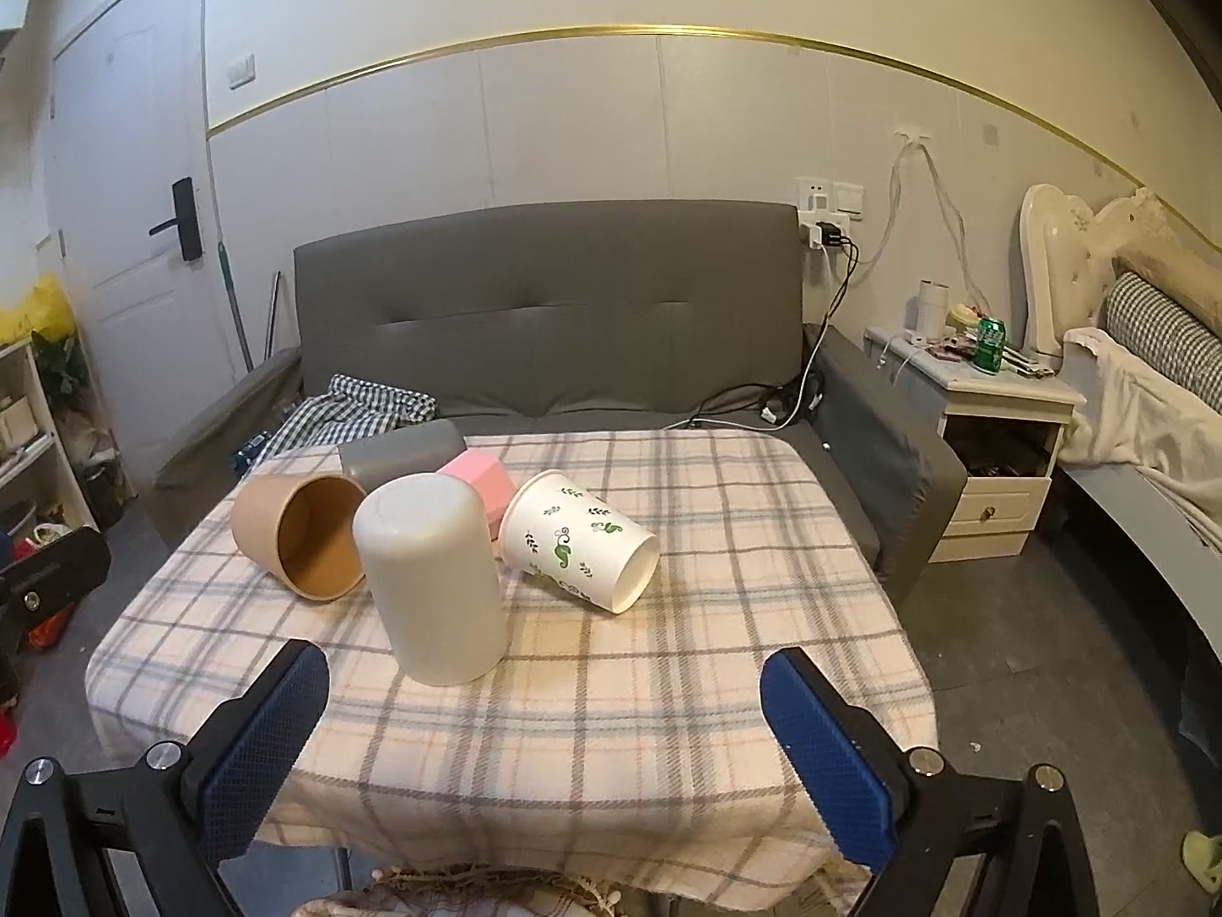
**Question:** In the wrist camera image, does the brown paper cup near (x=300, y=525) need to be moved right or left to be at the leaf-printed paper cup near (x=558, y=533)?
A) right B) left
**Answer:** A

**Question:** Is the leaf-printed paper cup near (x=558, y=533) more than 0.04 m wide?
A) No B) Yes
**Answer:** B

